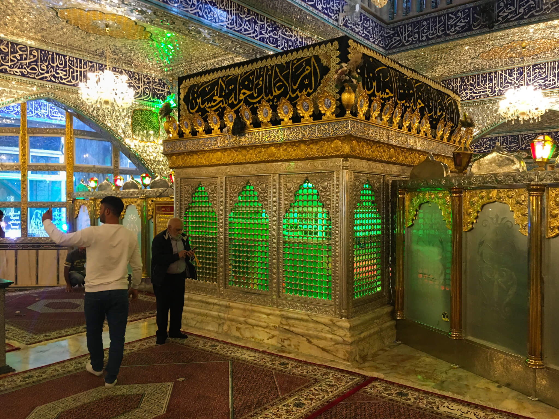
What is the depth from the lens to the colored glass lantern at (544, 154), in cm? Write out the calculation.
Edge pixels: (542, 134), (542, 170)
Actual size parallel to the image plane ~ 24.8 cm
Size in the image = 170 - 134 = 36 px
Focal length ~ 440 px
Distance = focal length * actual size / size in the image = 440 * 24.8 / 36 = 303.1 cm
